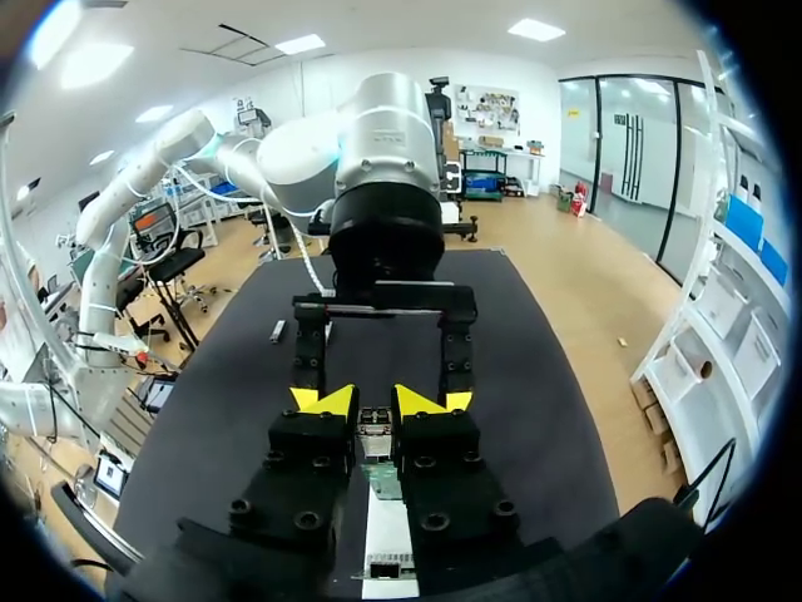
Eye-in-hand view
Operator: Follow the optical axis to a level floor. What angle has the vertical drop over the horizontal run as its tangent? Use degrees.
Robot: 37°
